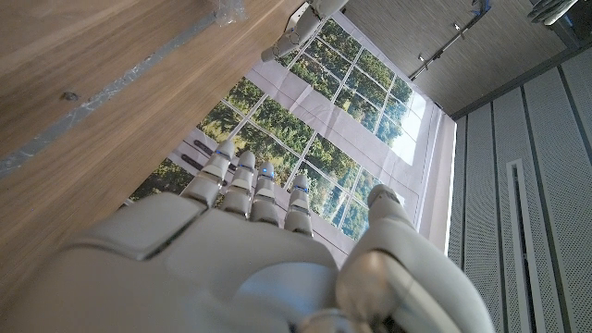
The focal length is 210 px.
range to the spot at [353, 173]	69.8 centimetres
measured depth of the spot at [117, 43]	22.0 centimetres
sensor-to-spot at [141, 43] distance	24.7 centimetres
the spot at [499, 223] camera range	125.6 centimetres
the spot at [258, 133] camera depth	60.7 centimetres
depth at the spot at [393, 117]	87.2 centimetres
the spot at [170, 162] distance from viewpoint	49.2 centimetres
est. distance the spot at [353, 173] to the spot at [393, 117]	35.4 centimetres
